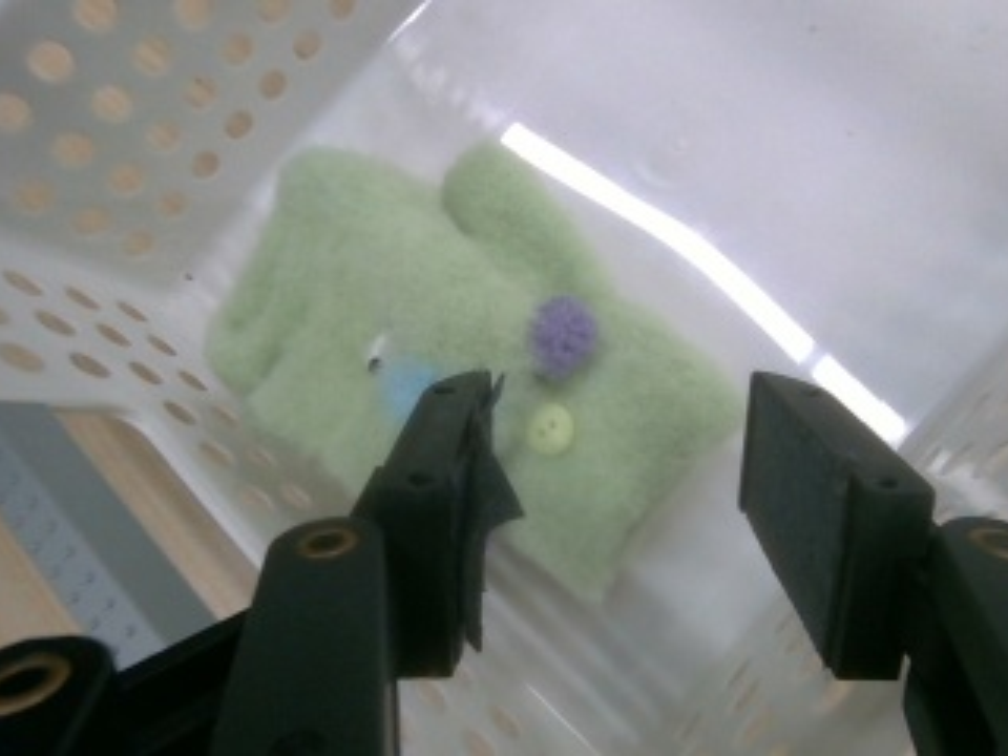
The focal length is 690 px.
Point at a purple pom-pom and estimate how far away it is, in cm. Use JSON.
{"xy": [565, 329], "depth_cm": 16.4}
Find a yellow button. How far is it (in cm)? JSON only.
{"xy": [549, 433], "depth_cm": 16.2}
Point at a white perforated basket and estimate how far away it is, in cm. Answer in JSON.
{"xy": [899, 190], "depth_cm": 18.1}
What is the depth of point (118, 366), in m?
0.166
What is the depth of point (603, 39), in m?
0.205
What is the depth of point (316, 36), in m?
0.204
